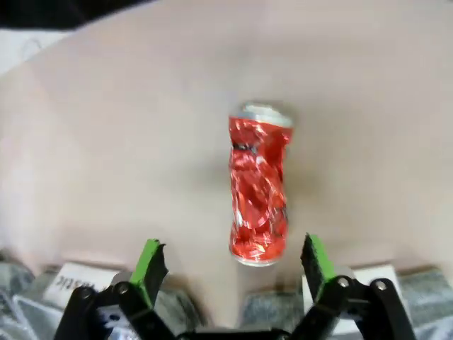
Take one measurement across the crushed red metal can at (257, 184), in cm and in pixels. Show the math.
Actual size ~ 4.3 cm
Edge pixels: (231, 184), (282, 184)
Size in the image = 282 - 231 = 51 px
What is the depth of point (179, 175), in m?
0.253
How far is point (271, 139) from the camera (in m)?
0.187
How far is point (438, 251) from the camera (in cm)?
22.9
